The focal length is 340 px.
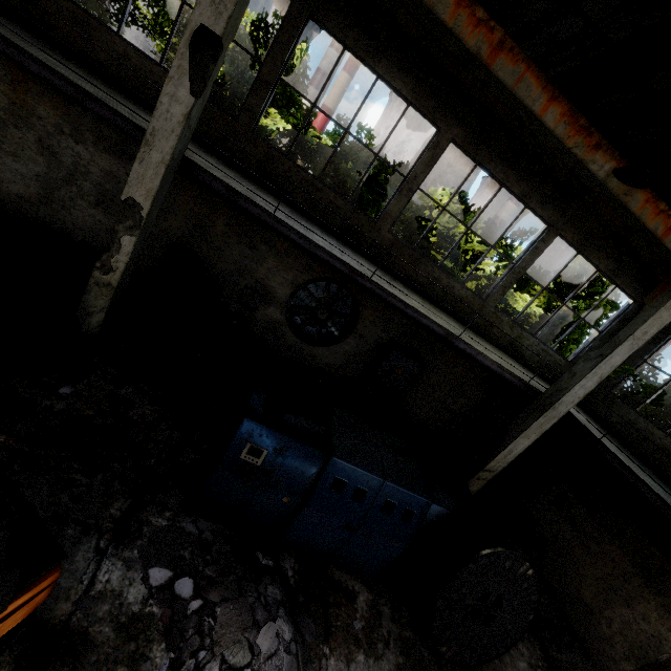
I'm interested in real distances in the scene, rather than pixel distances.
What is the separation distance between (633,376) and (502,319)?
13.3 feet

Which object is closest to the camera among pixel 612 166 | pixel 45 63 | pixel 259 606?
pixel 259 606

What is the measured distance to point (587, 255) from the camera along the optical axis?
31.7ft

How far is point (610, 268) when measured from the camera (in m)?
9.87

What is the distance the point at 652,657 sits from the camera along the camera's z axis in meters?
7.11

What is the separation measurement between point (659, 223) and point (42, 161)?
13.3 m

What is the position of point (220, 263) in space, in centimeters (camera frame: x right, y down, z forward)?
(-315, -197, 920)

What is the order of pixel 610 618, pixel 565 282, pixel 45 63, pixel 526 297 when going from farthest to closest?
pixel 565 282
pixel 526 297
pixel 610 618
pixel 45 63

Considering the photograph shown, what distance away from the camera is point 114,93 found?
682 cm

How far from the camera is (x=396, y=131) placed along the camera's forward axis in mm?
71188

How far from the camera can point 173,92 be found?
509cm

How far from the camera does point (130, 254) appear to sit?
607 cm

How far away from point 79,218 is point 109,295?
3.79 meters

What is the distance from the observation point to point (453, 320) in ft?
32.4

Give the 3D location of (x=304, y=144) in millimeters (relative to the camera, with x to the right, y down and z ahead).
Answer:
(-1499, -9276, 16266)

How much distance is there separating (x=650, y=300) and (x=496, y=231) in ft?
30.6

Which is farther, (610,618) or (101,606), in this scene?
(610,618)

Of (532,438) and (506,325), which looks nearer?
(532,438)

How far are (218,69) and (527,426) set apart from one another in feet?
32.2

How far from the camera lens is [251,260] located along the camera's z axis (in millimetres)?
9203

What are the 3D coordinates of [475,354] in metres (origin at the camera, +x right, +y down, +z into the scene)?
(3.38, 0.47, 8.09)

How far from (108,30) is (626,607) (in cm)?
1716

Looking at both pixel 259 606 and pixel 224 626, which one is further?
pixel 259 606
